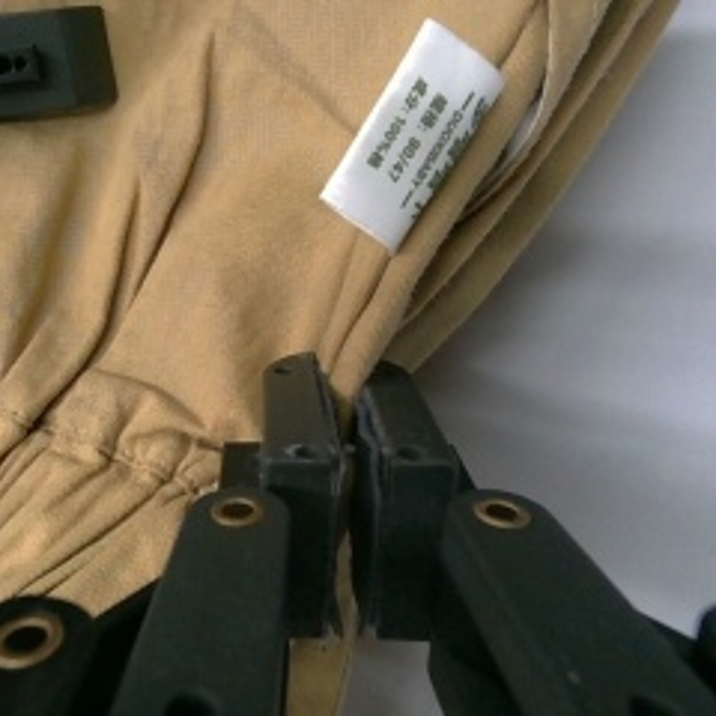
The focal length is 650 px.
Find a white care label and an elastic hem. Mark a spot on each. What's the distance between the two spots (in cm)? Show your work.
White care label: at (410, 135), depth ≈ 9.0 cm
Elastic hem: at (37, 481), depth ≈ 13.2 cm
Offset across the image ≈ 8.7 cm
Depth offset = 13.2 − 9.0 = 4.2 cm
Straight-line distance = √(offset across the image² + depth offset²) = √(8.7² + 4.2²) = 9.7 cm
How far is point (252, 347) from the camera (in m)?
0.111
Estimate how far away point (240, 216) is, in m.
0.127
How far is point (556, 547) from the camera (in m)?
0.062
